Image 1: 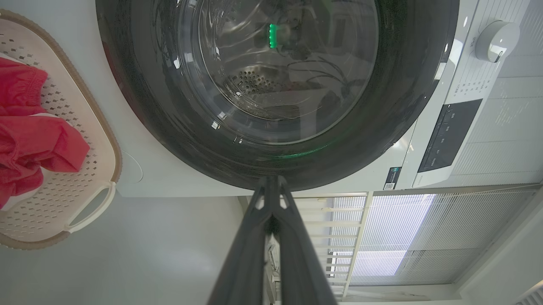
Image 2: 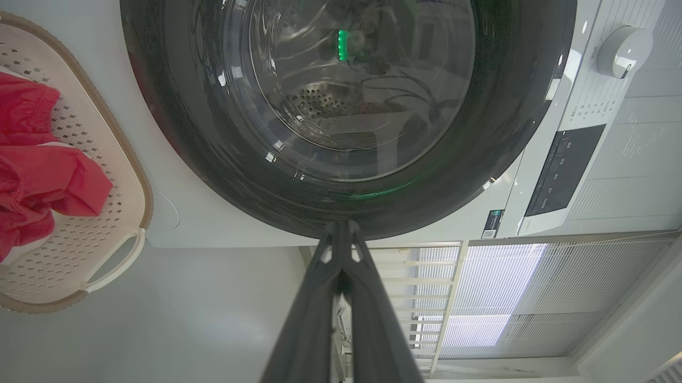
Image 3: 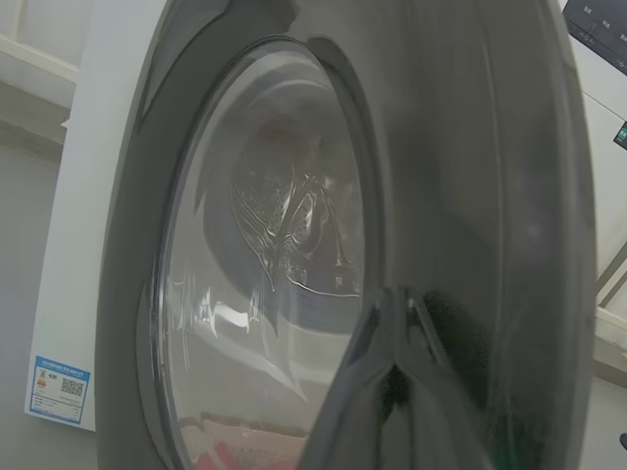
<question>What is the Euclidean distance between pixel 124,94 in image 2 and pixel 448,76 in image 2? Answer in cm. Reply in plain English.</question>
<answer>The distance separating pixel 124,94 in image 2 and pixel 448,76 in image 2 is roughly 48.7 centimetres.</answer>
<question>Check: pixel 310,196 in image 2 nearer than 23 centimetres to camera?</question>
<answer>no</answer>
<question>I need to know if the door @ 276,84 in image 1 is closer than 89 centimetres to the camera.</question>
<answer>yes</answer>
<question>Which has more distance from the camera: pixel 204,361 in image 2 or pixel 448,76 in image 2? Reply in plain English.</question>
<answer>In terms of distance to the camera, between pixel 448,76 in image 2 and pixel 204,361 in image 2 the larger belongs to pixel 204,361 in image 2.</answer>
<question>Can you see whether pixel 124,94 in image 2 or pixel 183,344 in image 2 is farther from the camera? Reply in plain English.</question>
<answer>For pixel 124,94 in image 2 versus pixel 183,344 in image 2, the deeper object is pixel 183,344 in image 2.</answer>
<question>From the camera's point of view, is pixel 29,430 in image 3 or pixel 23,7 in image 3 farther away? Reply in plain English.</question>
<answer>Out of pixel 23,7 in image 3 and pixel 29,430 in image 3, the one further from the camera is pixel 23,7 in image 3.</answer>
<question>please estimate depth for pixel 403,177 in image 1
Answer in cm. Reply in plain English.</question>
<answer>The z-distance from the camera to pixel 403,177 in image 1 is 47.4 centimetres.</answer>
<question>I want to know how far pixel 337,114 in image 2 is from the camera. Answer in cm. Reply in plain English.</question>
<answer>In camera coordinates, pixel 337,114 in image 2 has a depth of 41.2 centimetres.</answer>
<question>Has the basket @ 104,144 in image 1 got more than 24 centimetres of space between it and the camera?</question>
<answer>yes</answer>
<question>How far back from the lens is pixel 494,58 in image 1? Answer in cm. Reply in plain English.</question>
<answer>Relative to the camera, pixel 494,58 in image 1 sits at a depth of 33.6 centimetres.</answer>
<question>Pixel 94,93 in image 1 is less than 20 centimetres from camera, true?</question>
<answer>no</answer>
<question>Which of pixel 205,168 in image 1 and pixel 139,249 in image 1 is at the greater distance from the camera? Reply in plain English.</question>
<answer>Between pixel 205,168 in image 1 and pixel 139,249 in image 1, the more distant from the lens is pixel 139,249 in image 1.</answer>
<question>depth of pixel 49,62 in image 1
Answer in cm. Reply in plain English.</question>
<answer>Relative to the camera, pixel 49,62 in image 1 sits at a depth of 32.9 centimetres.</answer>
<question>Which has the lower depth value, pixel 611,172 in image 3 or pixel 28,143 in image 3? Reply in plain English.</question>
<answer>Comparing pixel 611,172 in image 3 with pixel 28,143 in image 3, the nearer to the camera is pixel 611,172 in image 3.</answer>
